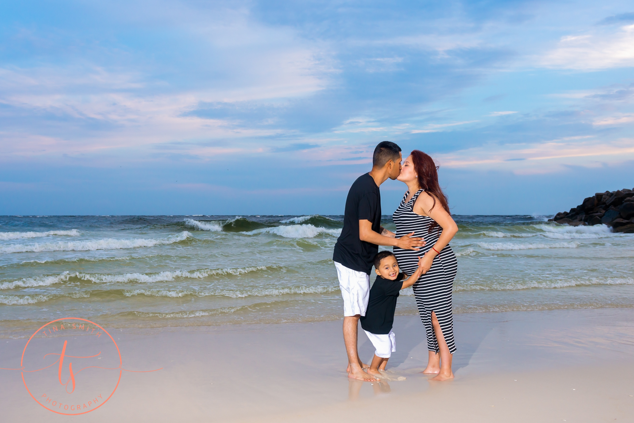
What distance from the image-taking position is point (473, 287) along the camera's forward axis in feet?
27.4

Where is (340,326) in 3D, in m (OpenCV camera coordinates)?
(0.31, 1.52, 5.75)

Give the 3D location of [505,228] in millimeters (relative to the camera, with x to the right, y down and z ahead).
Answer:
(10571, 957, 24443)

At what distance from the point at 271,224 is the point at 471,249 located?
48.7ft

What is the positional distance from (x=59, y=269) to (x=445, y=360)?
376 inches

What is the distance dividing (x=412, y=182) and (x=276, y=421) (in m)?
2.12

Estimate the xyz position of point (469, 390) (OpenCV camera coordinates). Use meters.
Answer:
(1.21, 1.42, 3.46)

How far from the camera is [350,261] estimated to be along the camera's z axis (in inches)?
143

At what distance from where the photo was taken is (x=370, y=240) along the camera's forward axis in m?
3.49

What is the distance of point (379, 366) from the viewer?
3.81 meters

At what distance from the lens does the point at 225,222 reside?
2639cm

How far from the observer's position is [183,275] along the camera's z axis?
30.3 ft

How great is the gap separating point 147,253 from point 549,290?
424 inches

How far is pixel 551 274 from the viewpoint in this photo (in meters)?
9.65

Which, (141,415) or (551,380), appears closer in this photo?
(141,415)

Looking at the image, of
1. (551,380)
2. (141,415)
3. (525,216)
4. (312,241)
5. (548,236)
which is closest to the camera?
(141,415)

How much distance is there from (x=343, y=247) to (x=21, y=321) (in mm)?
4808

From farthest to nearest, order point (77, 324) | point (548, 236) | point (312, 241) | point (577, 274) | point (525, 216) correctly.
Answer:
point (525, 216)
point (548, 236)
point (312, 241)
point (577, 274)
point (77, 324)

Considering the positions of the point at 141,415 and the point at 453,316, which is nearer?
the point at 141,415

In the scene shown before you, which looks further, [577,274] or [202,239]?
[202,239]

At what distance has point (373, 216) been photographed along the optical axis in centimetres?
354

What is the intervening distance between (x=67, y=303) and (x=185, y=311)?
7.23ft

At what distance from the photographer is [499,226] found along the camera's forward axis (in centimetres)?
2697
